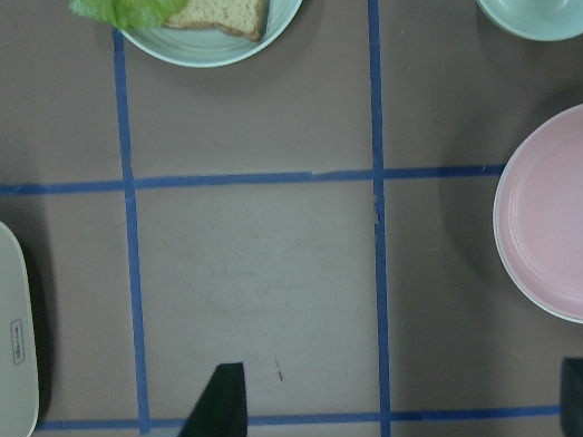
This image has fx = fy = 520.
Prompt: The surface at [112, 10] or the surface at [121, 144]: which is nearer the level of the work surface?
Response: The one that's lower is the surface at [121, 144].

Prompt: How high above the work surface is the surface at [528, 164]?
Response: Relative to the work surface, the height of the surface at [528, 164] is 1.7 cm.

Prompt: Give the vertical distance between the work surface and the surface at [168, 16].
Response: Relative to the work surface, the height of the surface at [168, 16] is 2.7 cm.

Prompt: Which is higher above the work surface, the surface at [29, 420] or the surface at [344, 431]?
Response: Of the surface at [29, 420] and the surface at [344, 431], the surface at [29, 420] is higher.

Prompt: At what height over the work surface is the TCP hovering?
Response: The fingertips are 34.4 cm off the work surface.

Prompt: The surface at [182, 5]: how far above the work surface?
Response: The surface at [182, 5] is 2.6 cm above the work surface.

